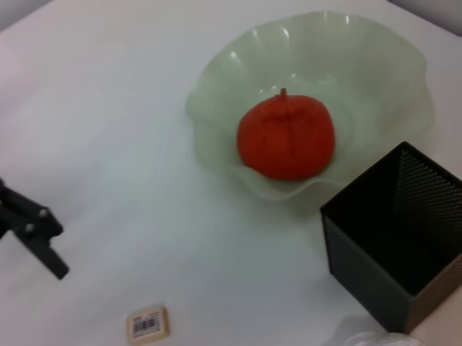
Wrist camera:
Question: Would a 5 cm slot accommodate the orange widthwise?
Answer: No.

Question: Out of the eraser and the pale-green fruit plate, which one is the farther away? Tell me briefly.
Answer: The more distant is the pale-green fruit plate.

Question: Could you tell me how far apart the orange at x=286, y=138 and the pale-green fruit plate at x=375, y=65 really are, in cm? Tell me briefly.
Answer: roughly 12.2 cm

